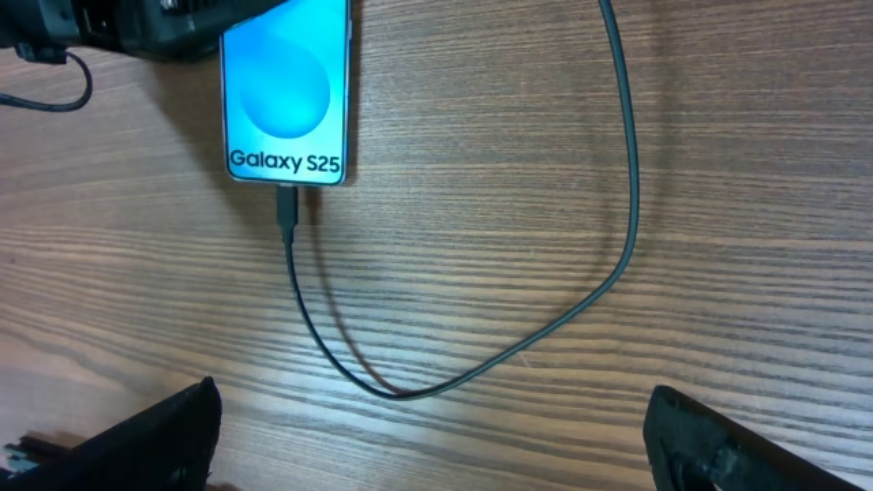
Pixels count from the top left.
[request] I'm teleoperating. How do I nudge the gripper in its own frame to get to the phone located at 287,48? I need it in meters. Number only. Use signs: + is right and down and forward.
[reply] (-0.080, -0.069, 0.188)
